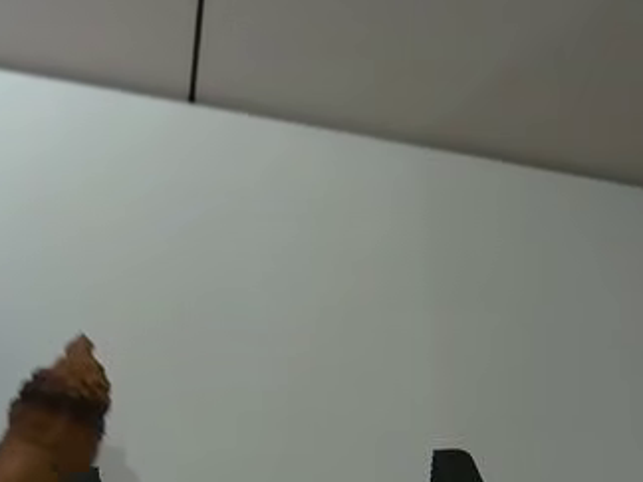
- For the log: distance between the surface at (322, 407) and the surface at (592, 16)? Round it.
- ~31 centimeters.
- For the log: distance between the surface at (544, 183) and the surface at (90, 433)? Round it.
- ~37 centimeters.
- For the log: distance between the surface at (257, 197) and the surface at (122, 44)? Round it.
- ~16 centimeters.
